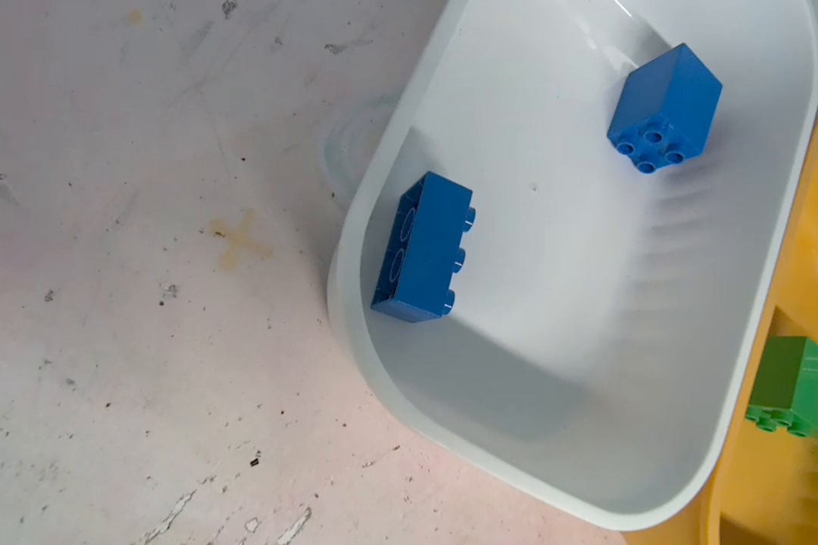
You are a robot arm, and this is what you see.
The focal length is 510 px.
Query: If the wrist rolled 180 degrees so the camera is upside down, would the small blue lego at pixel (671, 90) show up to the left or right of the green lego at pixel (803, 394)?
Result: right
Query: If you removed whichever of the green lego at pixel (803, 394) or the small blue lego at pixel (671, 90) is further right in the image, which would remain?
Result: the small blue lego
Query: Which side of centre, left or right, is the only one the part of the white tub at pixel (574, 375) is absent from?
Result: left
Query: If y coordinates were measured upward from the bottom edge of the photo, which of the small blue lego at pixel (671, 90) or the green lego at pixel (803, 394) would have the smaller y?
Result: the green lego
